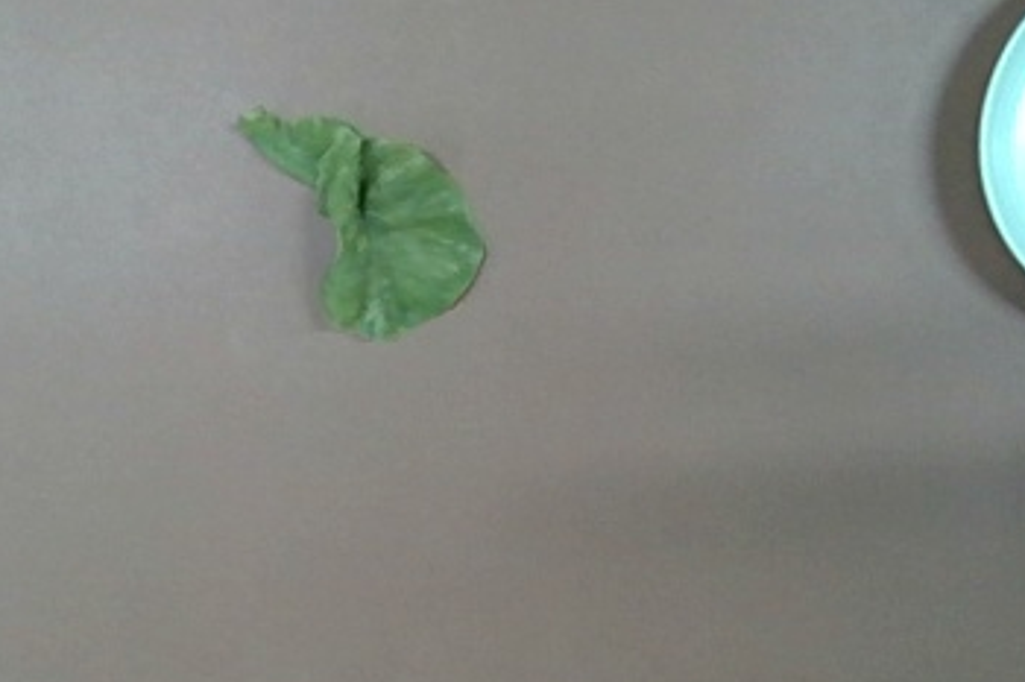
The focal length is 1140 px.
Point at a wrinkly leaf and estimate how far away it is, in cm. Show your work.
Position in the image: (408, 250)
Opposite edges: (331, 118), (425, 319)
Size in pixels = √((425 - 331)² + (319 - 118)²) = 222 px
Actual size ≈ 11.9 cm
Depth = focal length · actual size / size in pixels = 1140 · 11.9 / 222 = 61.1 cm
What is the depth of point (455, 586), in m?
0.640
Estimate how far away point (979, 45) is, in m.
0.594
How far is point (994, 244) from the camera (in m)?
0.604
